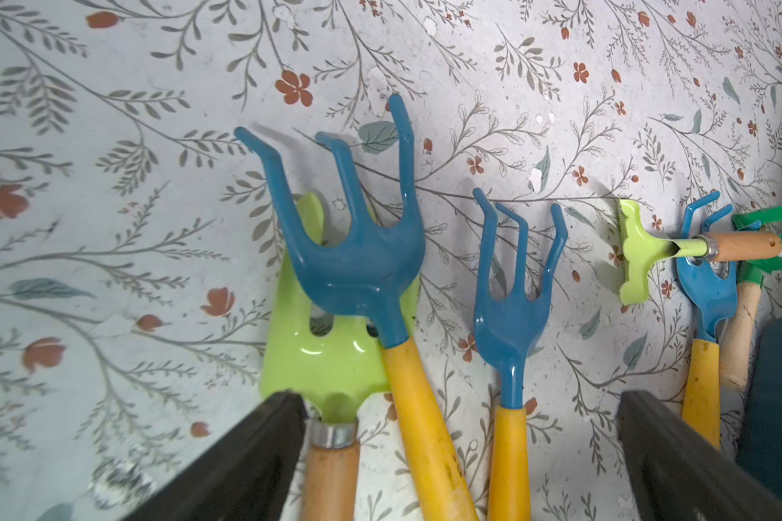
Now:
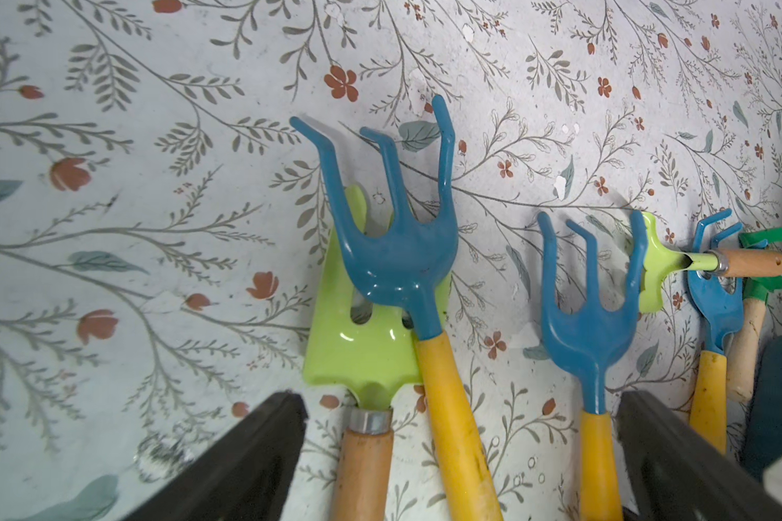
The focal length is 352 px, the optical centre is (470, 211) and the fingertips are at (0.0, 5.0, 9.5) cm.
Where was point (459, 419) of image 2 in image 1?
[428, 426]
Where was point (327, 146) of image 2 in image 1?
[272, 157]
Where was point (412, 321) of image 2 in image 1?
[377, 329]
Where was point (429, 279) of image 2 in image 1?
[392, 285]
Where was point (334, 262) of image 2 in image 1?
[287, 274]
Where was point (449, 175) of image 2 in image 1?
[411, 175]
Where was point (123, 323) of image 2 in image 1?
[71, 350]
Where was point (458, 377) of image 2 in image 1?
[427, 383]
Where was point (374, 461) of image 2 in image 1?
[338, 475]
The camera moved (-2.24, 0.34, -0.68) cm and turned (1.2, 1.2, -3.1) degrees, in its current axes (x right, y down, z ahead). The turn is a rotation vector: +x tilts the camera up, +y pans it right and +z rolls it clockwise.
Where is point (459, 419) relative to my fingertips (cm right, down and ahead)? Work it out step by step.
Match in image 1: (428, 426)
Lens distortion: small
Corrected for the turn = (428, 426) rotated by (-1.2, -1.2, 3.1) degrees = (408, 434)
Parallax in x = 408 - 459 = -51 px
Pixels from centre = 408 - 470 = -62 px
Depth = (focal length * move right - pixels from centre * move ahead) / parallax = (352 * (-2.24) - (-62) * (-0.68)) / (-51) = (-788.48 - 42.16) / (-51) = -830.64 / (-51) = 16.3 cm
Right of the camera ≈ -0.5 cm
Down from the camera ≈ 9.0 cm
Offset = (right, down, depth) - fingertips = (-0.5, 9.0, 16.3) - (0.0, 5.0, 9.5) = (-0.5, 4.0, 6.8) cm
Would closing now pinch that exact spot? no
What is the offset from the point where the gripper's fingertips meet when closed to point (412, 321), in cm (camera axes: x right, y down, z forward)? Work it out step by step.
Match in image 1: (377, 329)
Lens distortion: small
Corrected for the turn = (377, 329) rotated by (-1.2, -1.2, 3.1) degrees = (362, 333)
Parallax in x = 362 - 412 = -50 px
Pixels from centre = 362 - 470 = -108 px
Depth = (focal length * move right - pixels from centre * move ahead) / parallax = (352 * (-2.24) - (-108) * (-0.68)) / (-50) = (-788.48 - 73.44) / (-50) = -861.92 / (-50) = 17.2 cm
Right of the camera ≈ -2.8 cm
Down from the camera ≈ 5.0 cm
Offset = (right, down, depth) - fingertips = (-2.8, 5.0, 17.2) - (0.0, 5.0, 9.5) = (-2.8, 0.0, 7.7) cm
Would closing now pinch that exact spot? no
